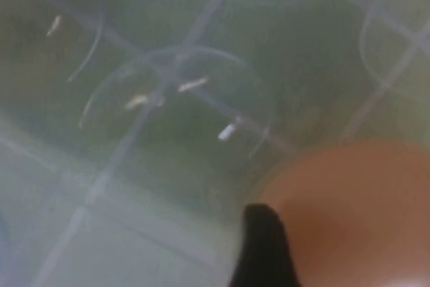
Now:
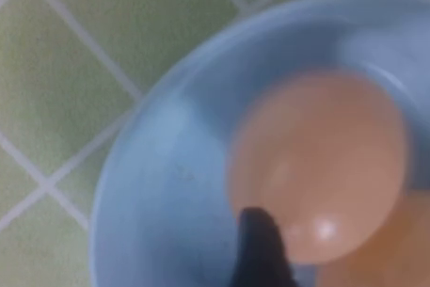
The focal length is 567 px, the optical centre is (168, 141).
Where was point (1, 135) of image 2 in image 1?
out of view
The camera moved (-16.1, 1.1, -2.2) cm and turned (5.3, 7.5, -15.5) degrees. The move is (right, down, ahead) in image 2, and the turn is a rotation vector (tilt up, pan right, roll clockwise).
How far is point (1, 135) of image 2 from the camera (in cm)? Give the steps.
In image 1: out of view, so can't triangulate
Estimated depth ~ 18.1 cm
